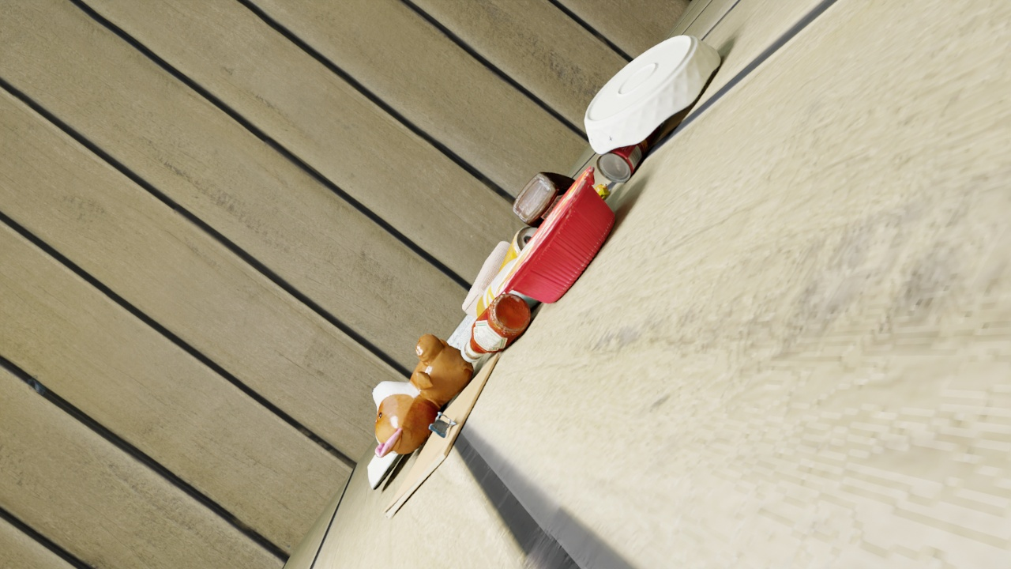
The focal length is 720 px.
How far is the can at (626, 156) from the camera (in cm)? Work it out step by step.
Edge pixels: (595, 166), (661, 135)
Real size ≈ 10.3 cm
Apparent size = √((661 - 595)² + (166 - 135)²) = 73 px
Depth = focal length × real size / apparent size = 720 × 10.3 / 73 = 101.6 cm
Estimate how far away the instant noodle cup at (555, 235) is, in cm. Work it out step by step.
Edge pixels: (593, 171), (503, 292)
Real size ≈ 18.1 cm
Apparent size = √((593 - 503)² + (292 - 171)²) = 151 px
Depth = focal length × real size / apparent size = 720 × 18.1 / 151 = 86.3 cm
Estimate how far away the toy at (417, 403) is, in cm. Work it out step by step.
Edge pixels: (454, 347), (375, 455)
Real size ≈ 20.5 cm
Apparent size = √((454 - 375)² + (455 - 347)²) = 134 px
Depth = focal length × real size / apparent size = 720 × 20.5 / 134 = 110.1 cm
